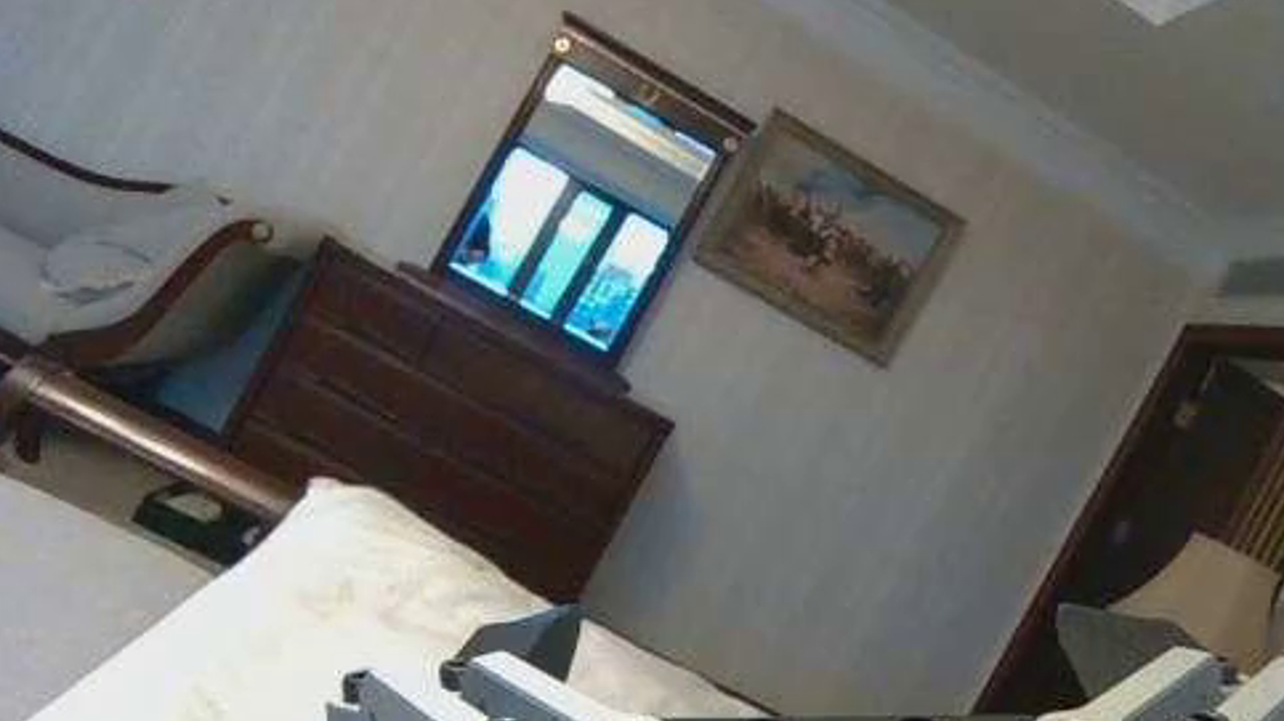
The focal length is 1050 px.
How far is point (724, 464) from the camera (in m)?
3.689
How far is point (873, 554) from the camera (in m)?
3.799
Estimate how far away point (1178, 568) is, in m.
2.636
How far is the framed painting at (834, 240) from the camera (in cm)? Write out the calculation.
Actual size ≈ 80.3 cm
Endpoints: (732, 181), (927, 294)
Size in pixels = √((927 - 732)² + (294 - 181)²) = 225 px
Distance = focal length × actual size / size in pixels = 1050 × 80.3 / 225 = 374.7 cm
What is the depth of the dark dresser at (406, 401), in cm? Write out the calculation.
Actual size ≈ 110.7 cm
Endpoints: (278, 337), (622, 509)
Size in pixels = √((622 - 278)² + (509 - 337)²) = 385 px
Distance = focal length × actual size / size in pixels = 1050 × 110.7 / 385 = 301.9 cm
